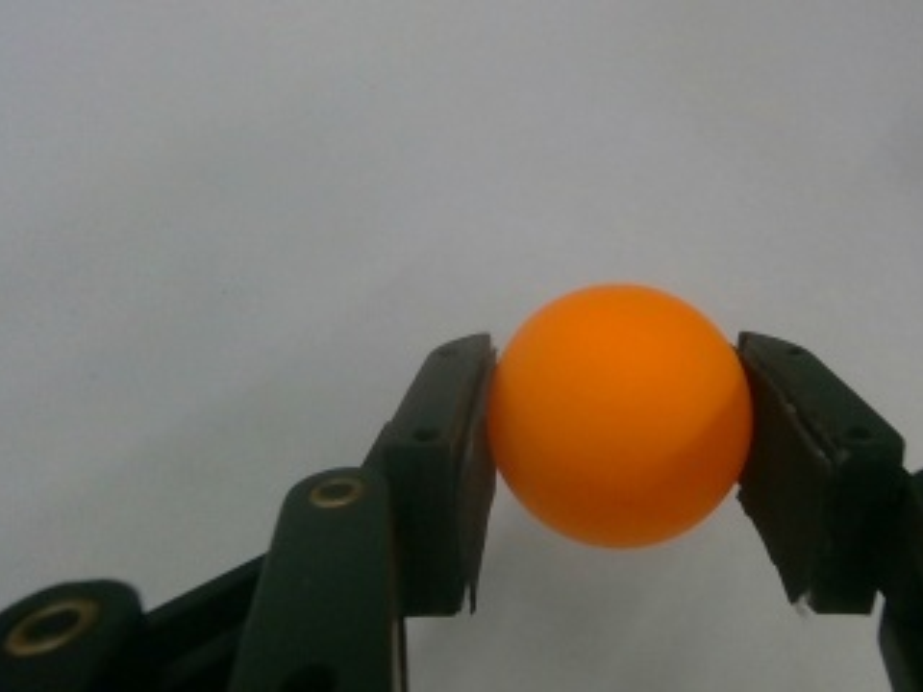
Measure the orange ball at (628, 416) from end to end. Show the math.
True size ≈ 3.6 cm
Opposite edges: (488, 416), (751, 416)
Size in pixels = 751 − 488 = 263 px
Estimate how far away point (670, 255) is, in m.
0.20
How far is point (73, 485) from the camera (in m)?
0.13
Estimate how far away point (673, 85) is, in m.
0.24
